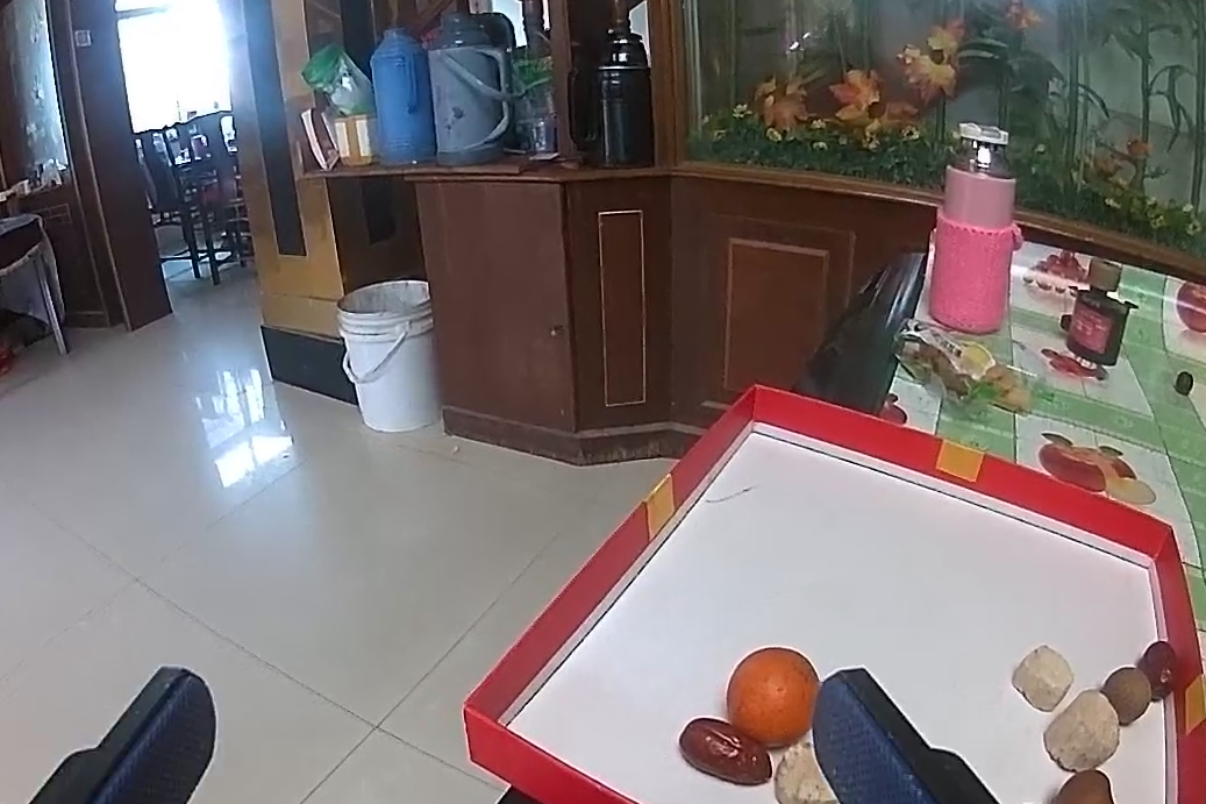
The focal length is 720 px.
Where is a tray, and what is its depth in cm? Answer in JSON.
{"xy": [592, 598], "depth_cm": 26.7}
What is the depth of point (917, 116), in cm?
117.3
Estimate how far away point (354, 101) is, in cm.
167.4
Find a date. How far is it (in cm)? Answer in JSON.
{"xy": [722, 752], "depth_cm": 20.6}
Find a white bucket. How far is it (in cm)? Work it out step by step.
Position in the image: (389, 354)
Edge pixels: (382, 281), (394, 432)
Size in pixels = sqrt((394 - 382)**2 + (432 - 281)**2) = 151 px
Physical size ~ 44.2 cm
Depth = focal length * physical size / size in pixels = 720 * 44.2 / 151 = 210.8 cm
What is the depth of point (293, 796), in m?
1.023
